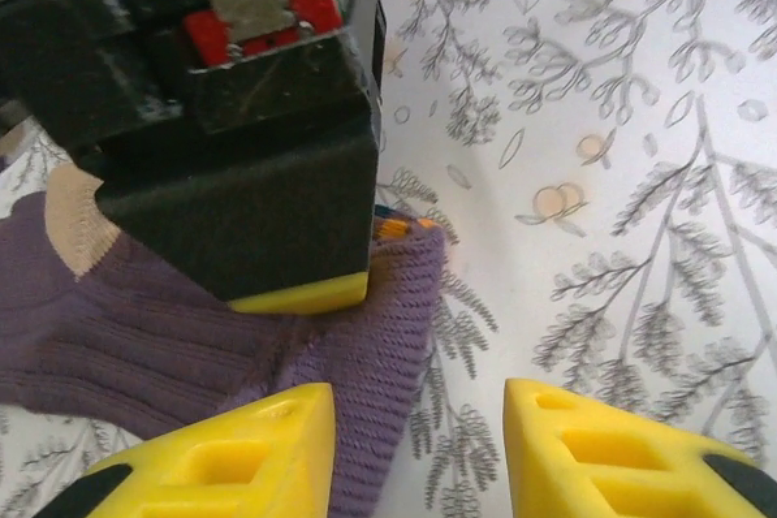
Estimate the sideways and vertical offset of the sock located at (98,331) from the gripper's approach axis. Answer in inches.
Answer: left: 4.5 inches / down: 1.7 inches
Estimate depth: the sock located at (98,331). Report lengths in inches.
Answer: 7.2 inches
